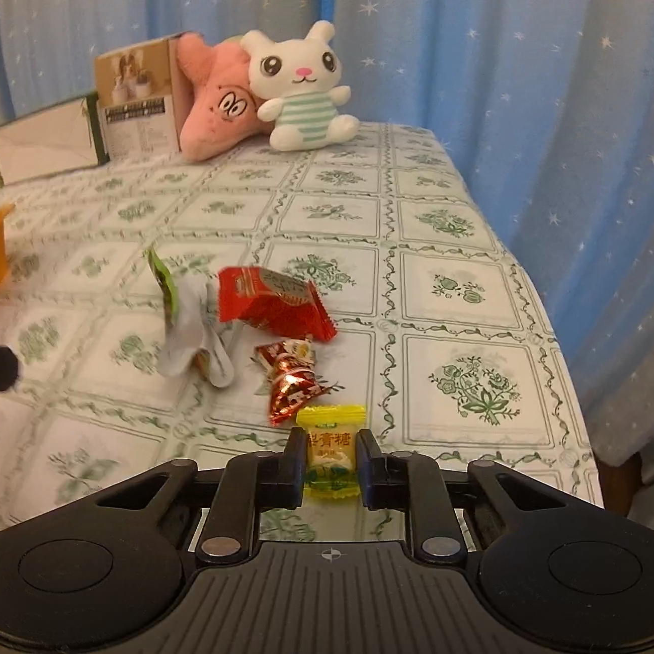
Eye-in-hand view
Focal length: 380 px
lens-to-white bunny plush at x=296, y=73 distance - 362 millimeters.
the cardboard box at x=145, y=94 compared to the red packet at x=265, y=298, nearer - The red packet.
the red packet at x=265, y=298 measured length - 65 millimeters.
